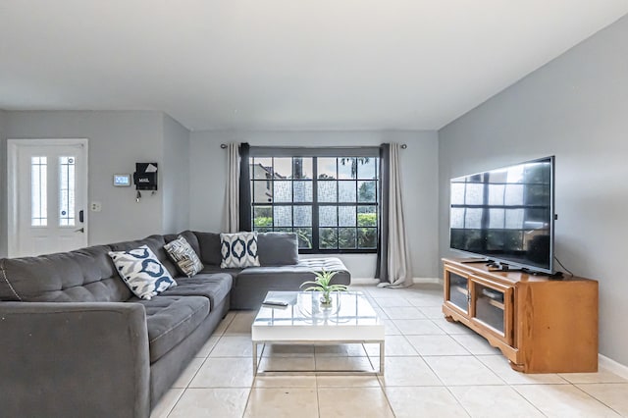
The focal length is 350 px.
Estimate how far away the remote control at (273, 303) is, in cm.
280.9
